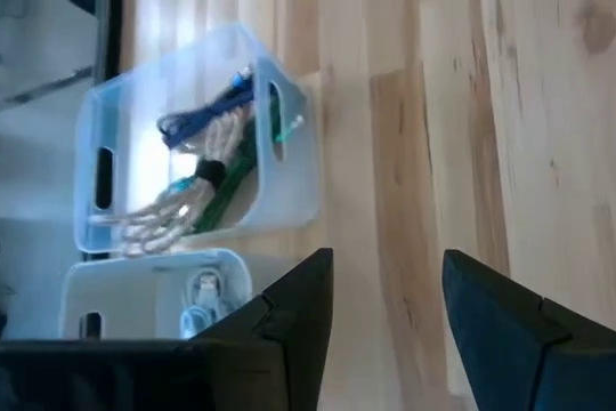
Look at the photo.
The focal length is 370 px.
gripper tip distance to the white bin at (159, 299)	32.3 cm
